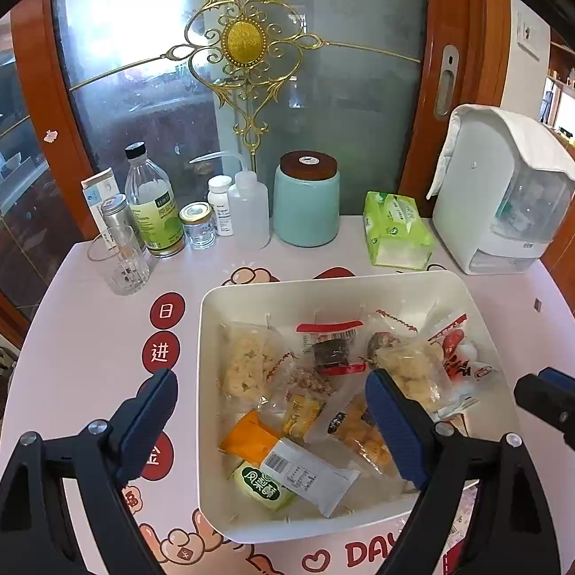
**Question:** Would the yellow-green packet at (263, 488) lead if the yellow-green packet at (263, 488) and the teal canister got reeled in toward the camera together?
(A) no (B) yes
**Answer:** B

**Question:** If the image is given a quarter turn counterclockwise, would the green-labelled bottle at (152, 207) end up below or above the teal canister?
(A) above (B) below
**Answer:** B

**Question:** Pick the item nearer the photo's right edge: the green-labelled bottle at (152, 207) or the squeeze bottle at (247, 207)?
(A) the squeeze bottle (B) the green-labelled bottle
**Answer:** A

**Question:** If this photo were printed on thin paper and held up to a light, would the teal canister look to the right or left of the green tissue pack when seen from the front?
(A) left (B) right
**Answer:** A

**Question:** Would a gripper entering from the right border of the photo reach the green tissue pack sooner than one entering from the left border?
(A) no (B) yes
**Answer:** B

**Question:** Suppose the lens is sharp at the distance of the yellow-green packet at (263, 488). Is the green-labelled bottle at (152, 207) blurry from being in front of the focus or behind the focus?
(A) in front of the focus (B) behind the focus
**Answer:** B

